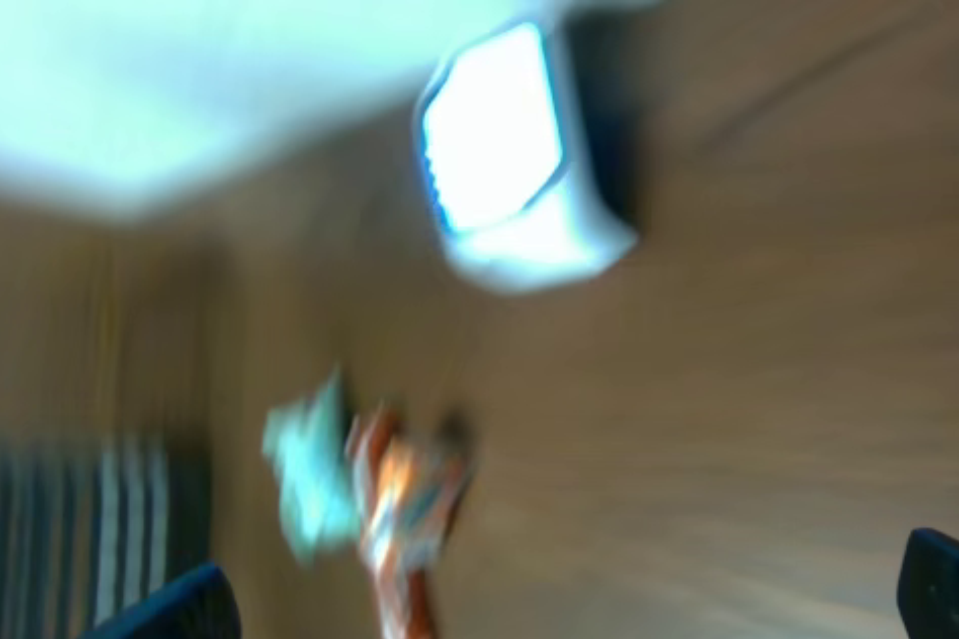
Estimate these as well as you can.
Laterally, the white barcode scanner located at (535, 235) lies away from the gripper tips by 0.9 centimetres to the left.
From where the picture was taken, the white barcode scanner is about 34.5 centimetres away.
